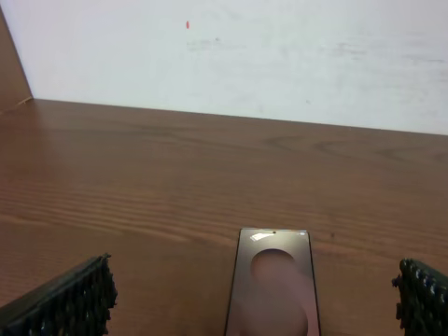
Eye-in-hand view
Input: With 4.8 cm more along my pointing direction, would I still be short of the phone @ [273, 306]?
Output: Yes
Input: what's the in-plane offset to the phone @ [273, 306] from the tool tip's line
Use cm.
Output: right: 0.9; down: 15.5
